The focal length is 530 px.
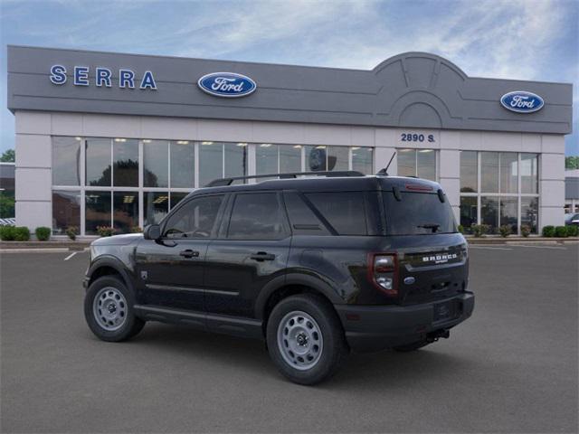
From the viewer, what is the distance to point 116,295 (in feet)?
21.8

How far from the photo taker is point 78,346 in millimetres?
6324

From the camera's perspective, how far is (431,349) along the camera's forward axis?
6312 millimetres

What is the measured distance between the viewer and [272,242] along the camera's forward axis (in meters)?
5.29

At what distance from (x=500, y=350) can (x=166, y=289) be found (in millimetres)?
3969

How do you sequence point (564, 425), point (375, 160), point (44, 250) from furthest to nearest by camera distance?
point (375, 160)
point (44, 250)
point (564, 425)

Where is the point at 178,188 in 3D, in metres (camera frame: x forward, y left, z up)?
(25.61, 5.36, 1.38)

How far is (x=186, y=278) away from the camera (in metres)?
5.88

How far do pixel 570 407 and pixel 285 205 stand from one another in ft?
10.1

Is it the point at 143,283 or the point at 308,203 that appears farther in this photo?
the point at 143,283

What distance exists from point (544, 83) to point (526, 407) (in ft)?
101

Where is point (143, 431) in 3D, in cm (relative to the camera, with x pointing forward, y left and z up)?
(387, 107, -157)

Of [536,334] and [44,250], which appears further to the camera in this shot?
[44,250]

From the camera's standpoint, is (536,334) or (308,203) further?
(536,334)

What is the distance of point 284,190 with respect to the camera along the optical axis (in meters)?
5.44

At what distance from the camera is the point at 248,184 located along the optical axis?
576 cm

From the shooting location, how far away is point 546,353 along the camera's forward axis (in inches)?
239

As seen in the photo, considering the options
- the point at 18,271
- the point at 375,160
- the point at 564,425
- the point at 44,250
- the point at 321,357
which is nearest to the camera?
the point at 564,425

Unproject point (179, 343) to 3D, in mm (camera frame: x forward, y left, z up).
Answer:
(6562, 1363, -1564)

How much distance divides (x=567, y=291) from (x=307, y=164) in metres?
17.9

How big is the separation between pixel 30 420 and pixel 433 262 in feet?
12.0

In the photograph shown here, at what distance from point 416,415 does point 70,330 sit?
497 centimetres

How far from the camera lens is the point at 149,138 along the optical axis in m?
25.3
